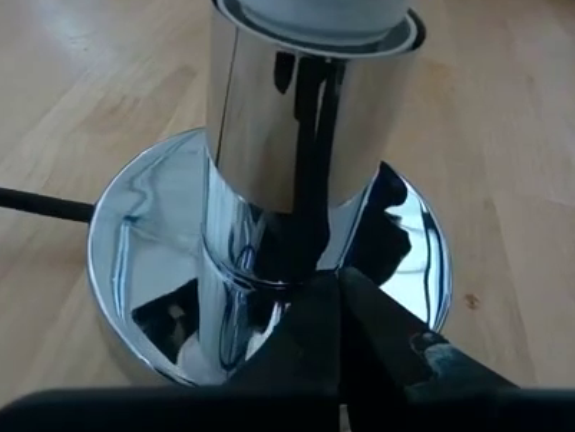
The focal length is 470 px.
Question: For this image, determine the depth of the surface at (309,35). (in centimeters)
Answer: 7.4 cm

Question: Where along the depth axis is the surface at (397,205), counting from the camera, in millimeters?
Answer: 152 mm

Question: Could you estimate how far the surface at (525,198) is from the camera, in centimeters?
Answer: 18.5 cm

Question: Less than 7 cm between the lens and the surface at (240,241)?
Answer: no

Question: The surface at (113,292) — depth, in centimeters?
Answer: 11.8 cm

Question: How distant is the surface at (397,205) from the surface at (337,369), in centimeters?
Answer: 9.7 cm

